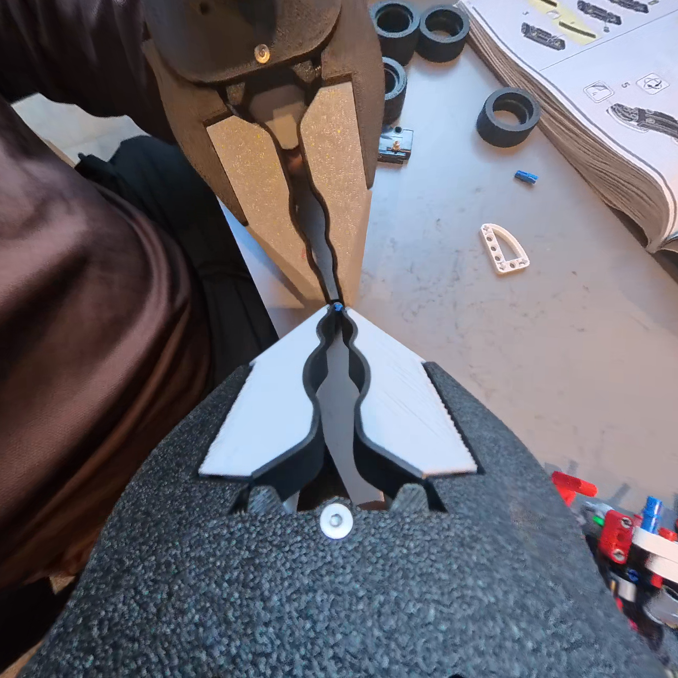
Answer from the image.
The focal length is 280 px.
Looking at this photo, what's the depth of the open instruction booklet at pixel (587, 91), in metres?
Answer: around 0.209 metres
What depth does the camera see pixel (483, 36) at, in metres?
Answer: around 0.235 metres
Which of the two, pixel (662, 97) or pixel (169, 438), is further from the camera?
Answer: pixel (662, 97)
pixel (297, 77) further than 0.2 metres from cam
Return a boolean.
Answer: false
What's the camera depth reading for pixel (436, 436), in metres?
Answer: around 0.072 metres
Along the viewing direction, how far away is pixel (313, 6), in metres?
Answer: around 0.105 metres
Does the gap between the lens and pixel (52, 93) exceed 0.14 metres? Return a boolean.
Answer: true
